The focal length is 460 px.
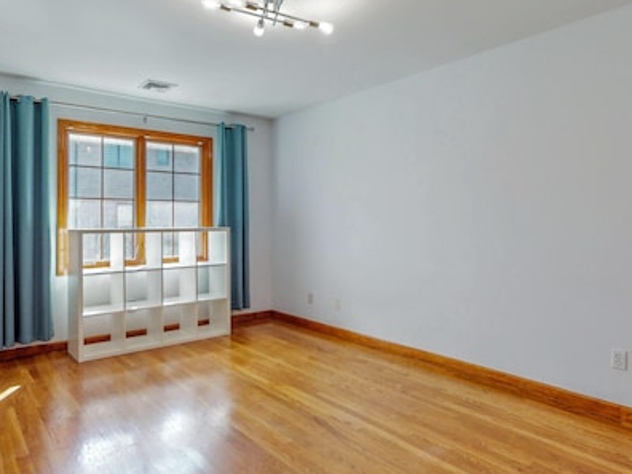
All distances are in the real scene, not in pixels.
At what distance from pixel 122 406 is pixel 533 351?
278 cm

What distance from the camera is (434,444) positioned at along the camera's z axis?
8.36 ft

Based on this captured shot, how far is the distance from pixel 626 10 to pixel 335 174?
2702 mm

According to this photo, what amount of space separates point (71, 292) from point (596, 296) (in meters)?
4.06

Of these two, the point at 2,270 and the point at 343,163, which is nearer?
the point at 2,270

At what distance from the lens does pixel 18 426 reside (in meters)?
2.65

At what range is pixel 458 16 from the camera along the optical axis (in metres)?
2.88

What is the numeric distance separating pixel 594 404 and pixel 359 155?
2733mm

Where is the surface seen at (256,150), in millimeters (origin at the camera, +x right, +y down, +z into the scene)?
(-741, -1058, 5568)

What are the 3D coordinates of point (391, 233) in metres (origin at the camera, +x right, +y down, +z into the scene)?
(0.68, -0.04, 4.26)

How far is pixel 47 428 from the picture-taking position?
8.66 feet

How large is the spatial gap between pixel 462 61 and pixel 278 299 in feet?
11.0

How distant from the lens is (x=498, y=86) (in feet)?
11.3

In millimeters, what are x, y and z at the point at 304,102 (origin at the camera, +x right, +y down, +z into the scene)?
(-139, -1454, 4937)

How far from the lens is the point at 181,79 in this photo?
398 cm

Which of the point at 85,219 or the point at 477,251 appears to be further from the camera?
the point at 85,219

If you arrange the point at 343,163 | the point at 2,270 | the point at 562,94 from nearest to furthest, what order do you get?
the point at 562,94 < the point at 2,270 < the point at 343,163

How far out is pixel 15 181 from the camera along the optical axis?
3.82 meters

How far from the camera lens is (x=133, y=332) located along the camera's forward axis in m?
4.57

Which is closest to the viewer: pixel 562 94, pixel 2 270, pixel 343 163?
pixel 562 94

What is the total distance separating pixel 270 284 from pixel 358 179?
6.26 ft

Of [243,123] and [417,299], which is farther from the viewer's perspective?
[243,123]

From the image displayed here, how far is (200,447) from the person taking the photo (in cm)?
245
